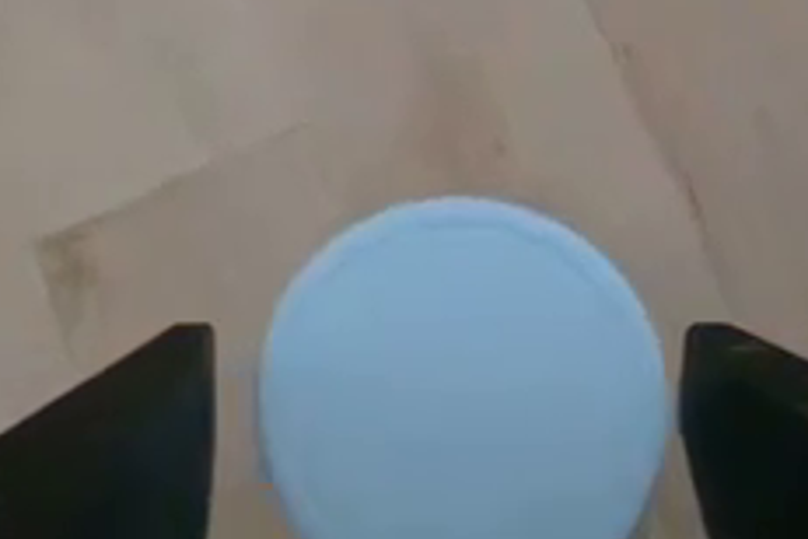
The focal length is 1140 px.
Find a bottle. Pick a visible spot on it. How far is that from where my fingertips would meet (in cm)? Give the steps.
Where the fingertips would meet: pixel (445, 366), depth ≈ 10.9 cm
Bottle: pixel (459, 407), depth ≈ 9.8 cm
Forward = object depth - fingertip depth = 9.8 - 10.9 = -1.1 cm
Right of the fingertips ≈ 0.0 cm
Down from the fingertips ≈ 0.2 cm
Total distance = √(forward² + right² + down²) = √((-1.1)² + 0.0² + 0.2²) = 1.1 cm
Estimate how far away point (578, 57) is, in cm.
17.7
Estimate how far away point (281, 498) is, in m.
0.10
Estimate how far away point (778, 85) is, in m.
0.17
